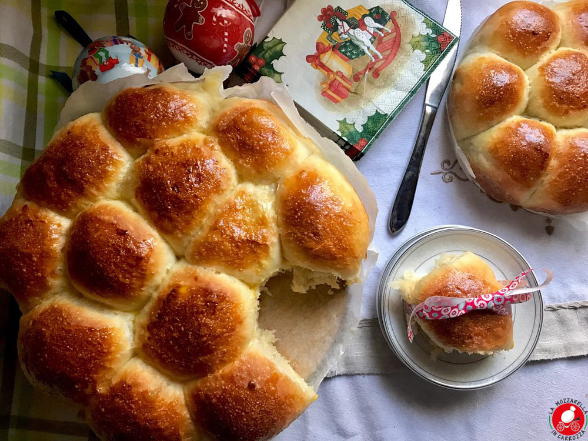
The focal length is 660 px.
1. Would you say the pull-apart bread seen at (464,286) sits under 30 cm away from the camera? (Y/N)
N
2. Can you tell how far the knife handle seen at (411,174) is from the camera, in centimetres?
About 66.0 cm from the camera.
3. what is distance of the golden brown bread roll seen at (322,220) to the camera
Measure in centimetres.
About 51.2 cm.
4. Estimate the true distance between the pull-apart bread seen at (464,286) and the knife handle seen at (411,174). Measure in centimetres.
Around 12.5 cm.
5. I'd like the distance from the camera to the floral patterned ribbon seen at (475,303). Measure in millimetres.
About 593 mm.
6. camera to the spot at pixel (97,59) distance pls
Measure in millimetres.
That's 578 mm.
